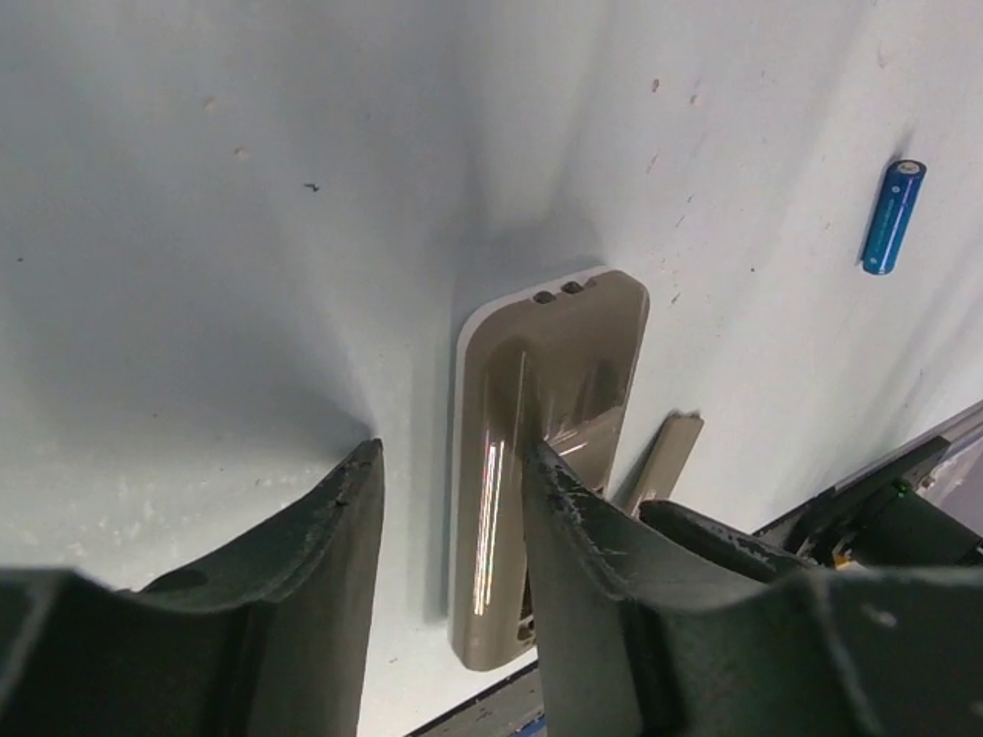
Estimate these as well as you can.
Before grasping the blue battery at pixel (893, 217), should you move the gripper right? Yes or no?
Yes.
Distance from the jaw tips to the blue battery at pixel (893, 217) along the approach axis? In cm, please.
10.4 centimetres.
